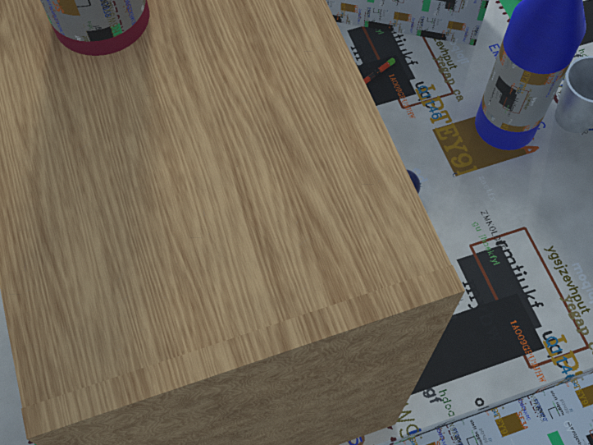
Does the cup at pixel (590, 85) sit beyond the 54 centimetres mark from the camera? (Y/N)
Y.
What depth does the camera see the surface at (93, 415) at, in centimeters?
About 41.0 centimetres.
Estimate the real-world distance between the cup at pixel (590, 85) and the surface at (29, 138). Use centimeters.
Just about 70.0 centimetres.
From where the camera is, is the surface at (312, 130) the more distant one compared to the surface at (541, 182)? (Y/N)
N.
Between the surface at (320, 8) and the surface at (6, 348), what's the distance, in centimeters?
Looks like 52.7 centimetres.
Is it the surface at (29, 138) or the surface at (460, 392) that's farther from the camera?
The surface at (460, 392) is the more distant one.
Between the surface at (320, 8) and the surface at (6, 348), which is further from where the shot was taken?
The surface at (6, 348), by depth.
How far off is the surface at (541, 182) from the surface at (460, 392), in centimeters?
28.1 centimetres
